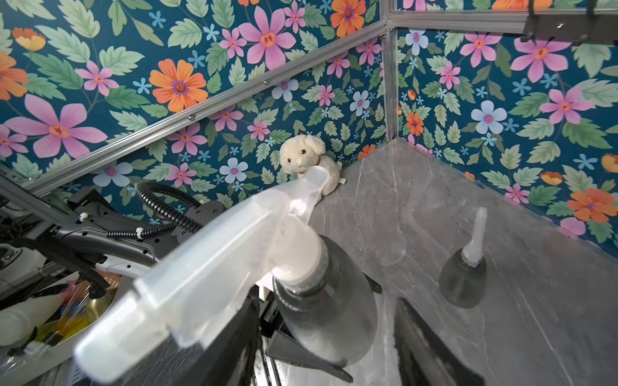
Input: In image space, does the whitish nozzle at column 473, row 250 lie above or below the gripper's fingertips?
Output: Above.
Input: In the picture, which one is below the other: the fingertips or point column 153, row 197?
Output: The fingertips.
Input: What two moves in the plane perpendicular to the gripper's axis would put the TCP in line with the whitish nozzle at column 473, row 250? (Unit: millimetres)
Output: Right by 256 mm / down by 162 mm.
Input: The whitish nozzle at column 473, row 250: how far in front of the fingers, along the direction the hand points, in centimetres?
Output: 22.3 cm.
